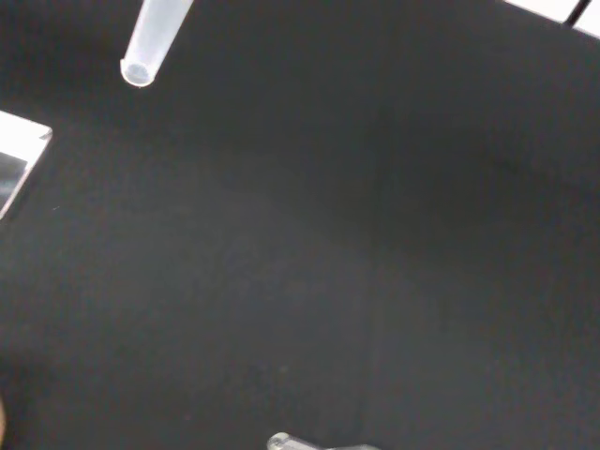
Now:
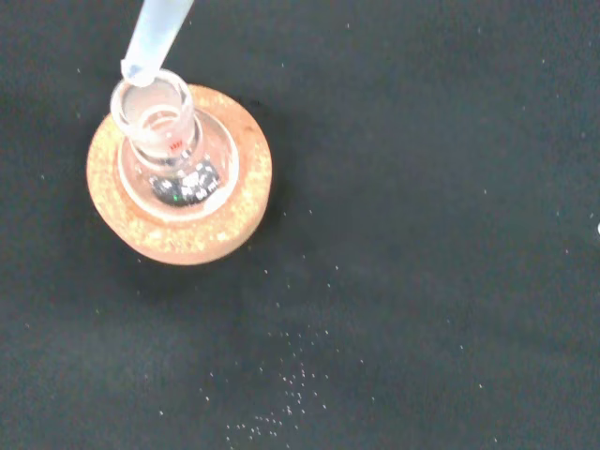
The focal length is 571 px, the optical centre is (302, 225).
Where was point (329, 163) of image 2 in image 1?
[58, 407]
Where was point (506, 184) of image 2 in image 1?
[203, 413]
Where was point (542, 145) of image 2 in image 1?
[232, 380]
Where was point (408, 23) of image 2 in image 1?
[134, 292]
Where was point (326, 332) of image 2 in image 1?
out of view
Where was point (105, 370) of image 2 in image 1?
out of view
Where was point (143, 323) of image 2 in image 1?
out of view
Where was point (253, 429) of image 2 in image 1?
out of view
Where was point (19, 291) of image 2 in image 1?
out of view
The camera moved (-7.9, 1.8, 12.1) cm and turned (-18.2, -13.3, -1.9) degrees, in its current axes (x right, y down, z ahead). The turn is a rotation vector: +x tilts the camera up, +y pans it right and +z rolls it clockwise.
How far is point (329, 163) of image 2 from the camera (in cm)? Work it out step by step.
Same point in image 1: (58, 407)
Lens distortion: small
With the camera's turn undone = (58, 407) rotated by (18.2, 13.3, 1.9) degrees = (208, 208)
Parallax in x = 208 − 329 = -121 px
Pixels from centre = 208 − 302 = -94 px
Depth = (focal length × move right − pixels from centre × move ahead) / parallax = (571 × (-7.9) − (-94) × 12.1) / (-121) = (-4510.9 − (-1137.4)) / (-121) = -3373.5 / (-121) = 27.9 cm
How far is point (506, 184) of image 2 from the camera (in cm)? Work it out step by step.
Same point in image 1: (203, 413)
Lens distortion: small
With the camera's turn undone = (203, 413) rotated by (18.2, 13.3, 1.9) degrees = (336, 222)
Parallax in x = 336 − 506 = -170 px
Pixels from centre = 336 − 302 = 34 px
Depth = (focal length × move right − pixels from centre × move ahead) / parallax = (571 × (-7.9) − 34 × 12.1) / (-170) = (-4510.9 − 411.4) / (-170) = -4922.3 / (-170) = 29.0 cm
